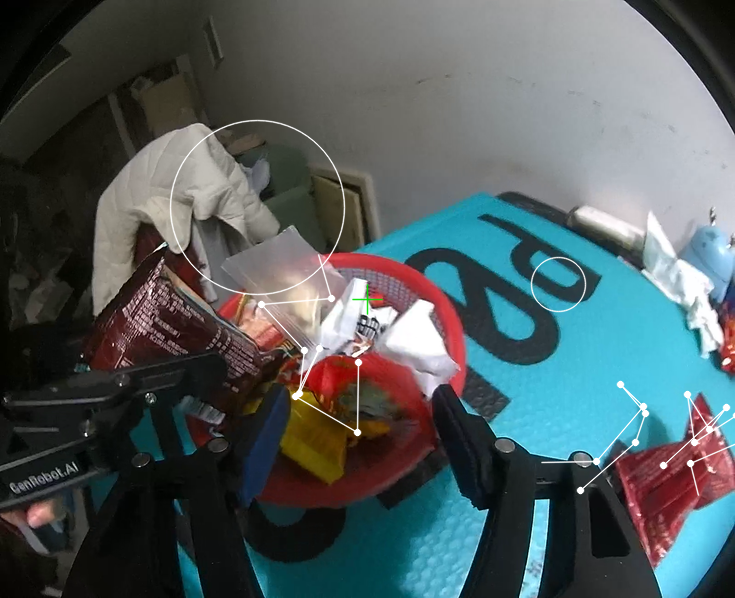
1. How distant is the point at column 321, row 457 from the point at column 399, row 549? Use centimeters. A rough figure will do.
Roughly 8 cm.
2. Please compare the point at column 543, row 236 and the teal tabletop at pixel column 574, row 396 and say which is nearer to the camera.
The teal tabletop at pixel column 574, row 396.
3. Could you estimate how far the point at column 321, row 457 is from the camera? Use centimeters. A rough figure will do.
Roughly 12 cm.
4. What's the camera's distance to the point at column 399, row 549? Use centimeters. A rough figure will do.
Roughly 12 cm.
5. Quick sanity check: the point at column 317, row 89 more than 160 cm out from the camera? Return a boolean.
False
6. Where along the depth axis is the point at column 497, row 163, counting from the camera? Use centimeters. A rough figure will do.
Roughly 41 cm.
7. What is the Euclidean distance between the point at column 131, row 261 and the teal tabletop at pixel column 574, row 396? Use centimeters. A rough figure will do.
Roughly 87 cm.
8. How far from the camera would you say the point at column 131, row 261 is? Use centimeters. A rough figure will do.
Roughly 55 cm.
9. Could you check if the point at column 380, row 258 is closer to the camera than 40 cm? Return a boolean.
True
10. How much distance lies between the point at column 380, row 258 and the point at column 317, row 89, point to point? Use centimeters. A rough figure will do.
Roughly 81 cm.
